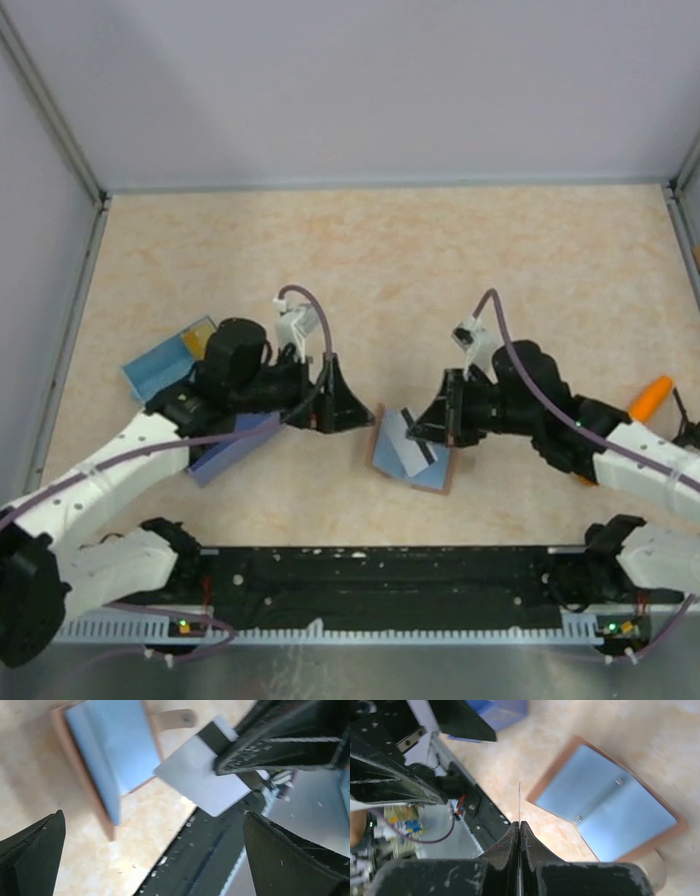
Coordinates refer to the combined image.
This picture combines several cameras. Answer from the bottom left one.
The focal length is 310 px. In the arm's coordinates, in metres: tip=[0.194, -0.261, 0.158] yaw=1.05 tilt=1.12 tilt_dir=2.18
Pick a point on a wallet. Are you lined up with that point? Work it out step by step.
Wallet: pixel (110, 751)
Where the gripper would land, going straight down: (38, 813)
Offset right in the picture ~ 0.063 m
Offset up in the picture ~ 0.058 m
Picture right, in the arm's axes = (cos(yaw), sin(yaw)) = (cos(1.05), sin(1.05)) = (0.498, 0.867)
Picture up, in the arm's axes = (-sin(yaw), cos(yaw)) = (-0.867, 0.498)
Move = offset right * picture right + offset up * picture up = 0.063 * (0.498, 0.867) + 0.058 * (-0.867, 0.498) = (-0.019, 0.084) m
Goal = tip + move = (0.194, -0.261) + (-0.019, 0.084) = (0.175, -0.177) m
Length of the move = sqrt((-0.019)**2 + 0.084**2) = 0.086 m
Lined up (within 0.02 m)? 0.086 >= 0.02, so no
